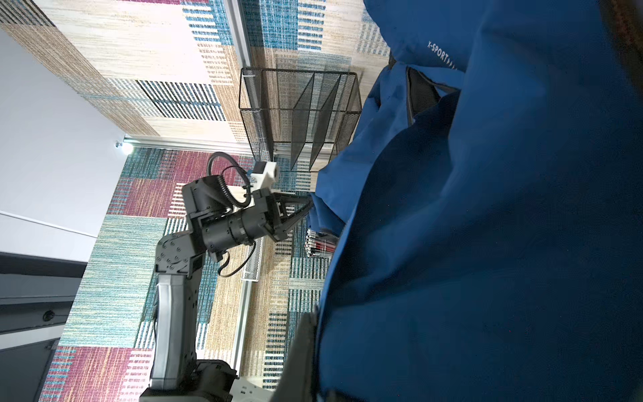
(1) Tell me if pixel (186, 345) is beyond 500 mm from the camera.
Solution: no
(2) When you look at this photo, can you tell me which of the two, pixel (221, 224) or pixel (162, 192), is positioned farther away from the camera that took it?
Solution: pixel (162, 192)
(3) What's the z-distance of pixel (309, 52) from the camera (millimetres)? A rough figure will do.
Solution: 594 mm
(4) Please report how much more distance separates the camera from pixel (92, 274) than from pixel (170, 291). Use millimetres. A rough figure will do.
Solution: 406 mm
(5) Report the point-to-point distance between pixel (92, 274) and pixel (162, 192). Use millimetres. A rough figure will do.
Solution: 327 mm
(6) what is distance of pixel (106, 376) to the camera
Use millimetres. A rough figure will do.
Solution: 678 mm
